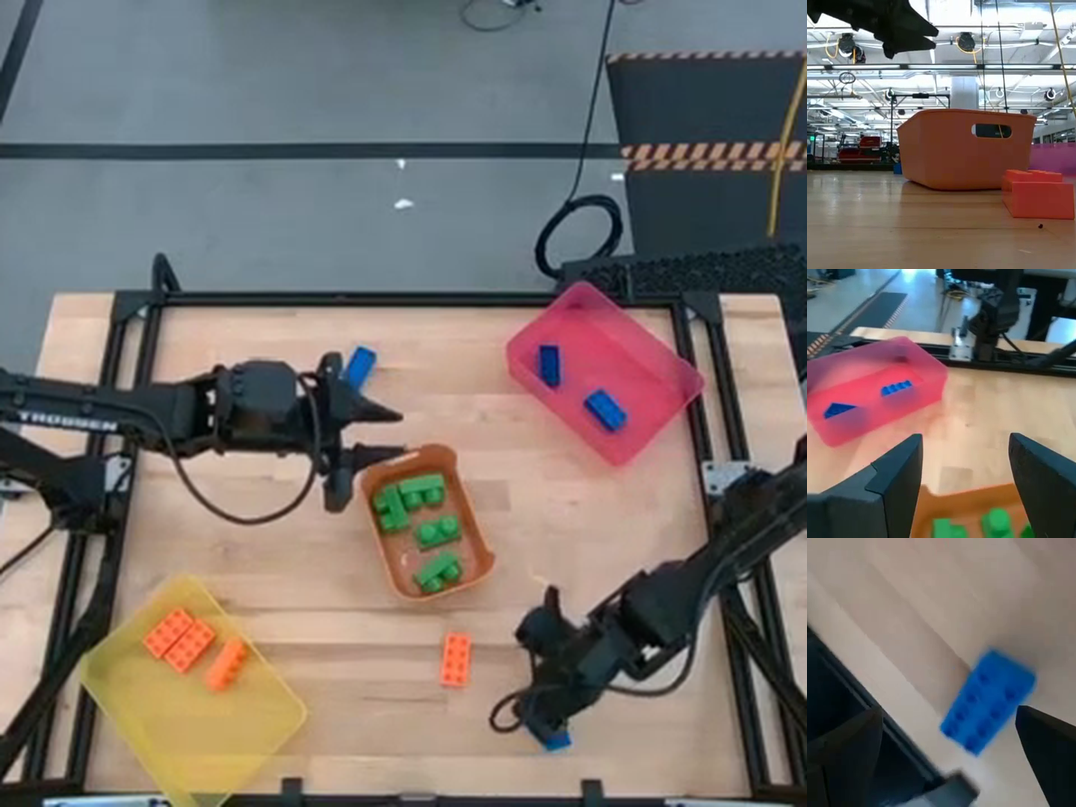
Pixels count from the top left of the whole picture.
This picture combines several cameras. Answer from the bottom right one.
1.9 centimeters: is the blue block near (989, 711) wider than that? Return JSON. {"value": true}
depth from camera for the blue block near (989, 711)
Answer in centimeters. Return JSON. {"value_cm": 14.8}
